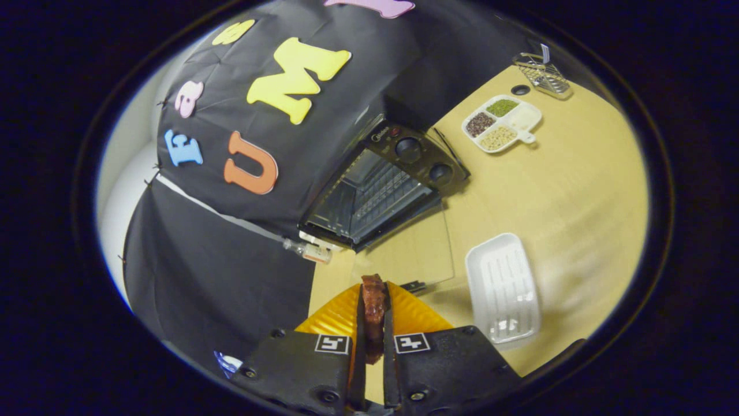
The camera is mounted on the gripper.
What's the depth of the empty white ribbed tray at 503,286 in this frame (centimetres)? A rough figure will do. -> ~17 cm
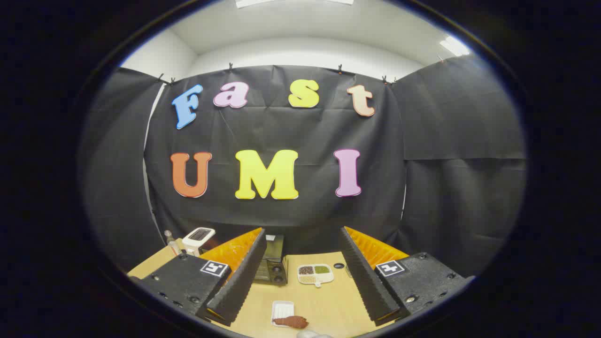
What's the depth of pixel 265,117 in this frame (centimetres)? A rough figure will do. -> ~82 cm
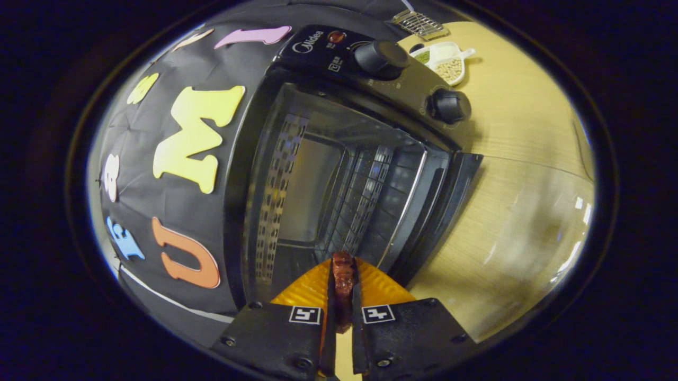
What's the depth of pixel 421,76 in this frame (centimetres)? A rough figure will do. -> ~9 cm
